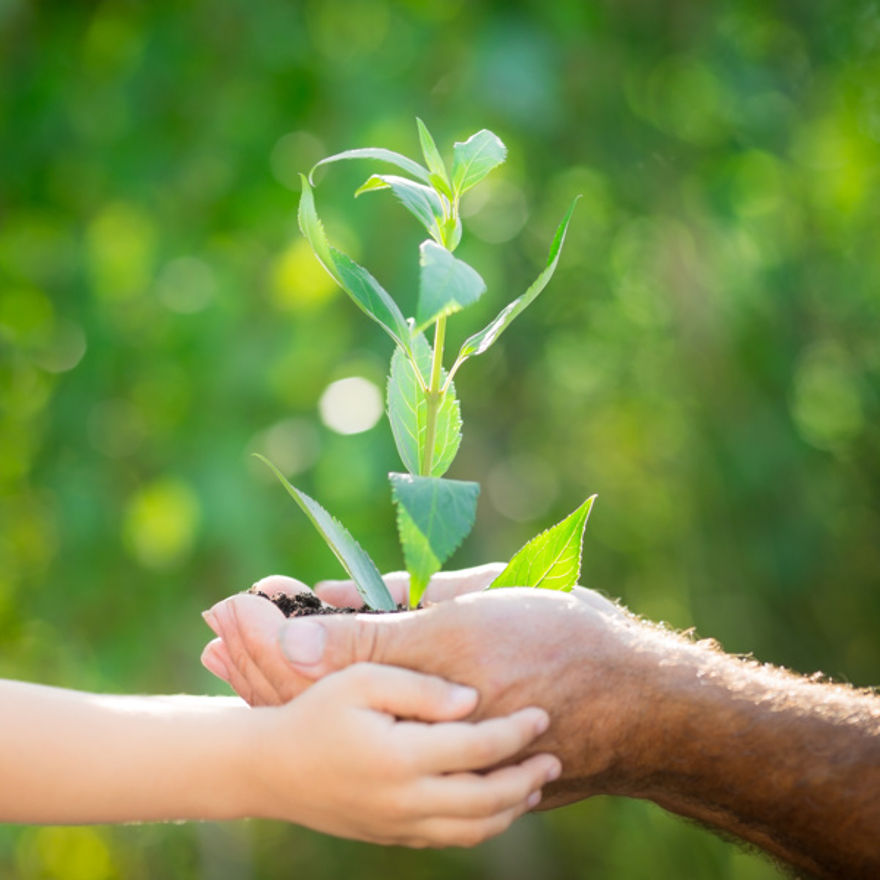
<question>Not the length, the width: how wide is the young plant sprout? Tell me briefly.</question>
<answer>The young plant sprout: about 123 mm.</answer>
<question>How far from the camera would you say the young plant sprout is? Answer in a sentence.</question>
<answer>It's roughly 569 mm from the lens.</answer>
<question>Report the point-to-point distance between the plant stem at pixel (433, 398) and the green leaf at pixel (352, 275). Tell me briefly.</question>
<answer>Just about 55 mm.</answer>
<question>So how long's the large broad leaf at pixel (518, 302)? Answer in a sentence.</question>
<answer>My estimate is 81 mm.</answer>
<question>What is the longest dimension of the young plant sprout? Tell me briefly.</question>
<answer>Best guess, 179 mm.</answer>
